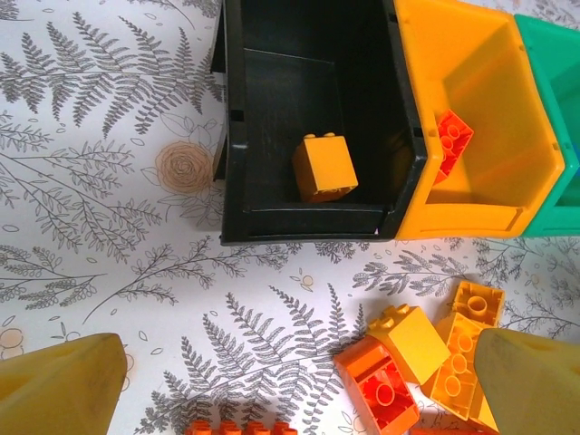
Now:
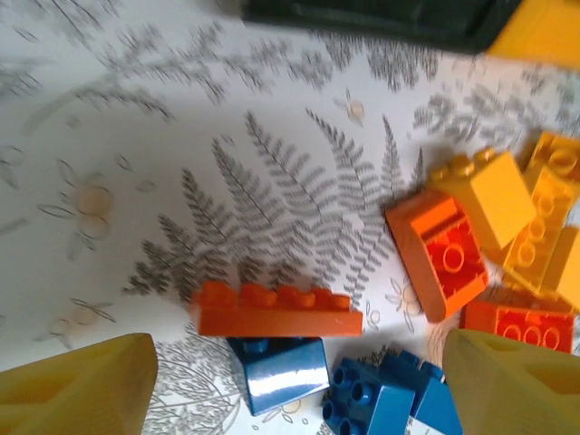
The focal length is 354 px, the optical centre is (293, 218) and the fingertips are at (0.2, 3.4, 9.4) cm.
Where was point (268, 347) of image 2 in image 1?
out of view
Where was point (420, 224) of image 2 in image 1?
[354, 368]
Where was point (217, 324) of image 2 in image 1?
out of view
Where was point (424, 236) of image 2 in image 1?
[357, 378]
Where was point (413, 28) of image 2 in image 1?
[335, 234]
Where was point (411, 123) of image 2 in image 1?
[351, 286]
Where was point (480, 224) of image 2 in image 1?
[403, 365]
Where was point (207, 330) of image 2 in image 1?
out of view
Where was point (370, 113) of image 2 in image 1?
[318, 282]
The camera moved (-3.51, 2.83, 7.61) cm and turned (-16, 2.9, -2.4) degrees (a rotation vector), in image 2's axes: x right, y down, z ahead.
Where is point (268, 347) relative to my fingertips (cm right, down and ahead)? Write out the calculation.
Same point in image 1: out of view, so can't triangulate
Depth by eye ≈ 13.1 cm
Right of the camera = (x − centre x) × depth ÷ focal length = (268 − 293) × 13.1 ÷ 354 = -0.9 cm
Down from the camera = (y − centre y) × depth ÷ focal length = (347 − 218) × 13.1 ÷ 354 = 4.8 cm
From the fingertips = (right, down, depth) − fingertips = (-0.9, 4.8, 13.1) − (0.2, 3.4, 9.4) = (-1.1, 1.4, 3.7) cm
Between the fingers? no
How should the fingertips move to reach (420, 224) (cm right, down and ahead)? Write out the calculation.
Same point in image 1: (354, 368)
Lens distortion: small
Corrected for the turn = (354, 368) rotated by (16, -2.9, 2.4) degrees = (328, 262)
Shift in x = 328 − 420 = -92 px
Pixels from centre = 328 − 293 = 35 px
Depth = (focal length × move right − pixels from centre × move ahead) ÷ shift = (354 × (-3.51) − 35 × 7.61) ÷ (-92) = (-1242.54 − 266.35) ÷ (-92) = -1508.89 ÷ (-92) = 16.4 cm
Right of the camera = (x − centre x) × depth ÷ focal length = (420 − 293) × 16.4 ÷ 354 = 5.9 cm
Down from the camera = (y − centre y) × depth ÷ focal length = (224 − 218) × 16.4 ÷ 354 = 0.3 cm
From the fingertips = (right, down, depth) − fingertips = (5.9, 0.3, 16.4) − (0.2, 3.4, 9.4) = (5.7, -3.1, 7.0) cm
Between the fingers? no
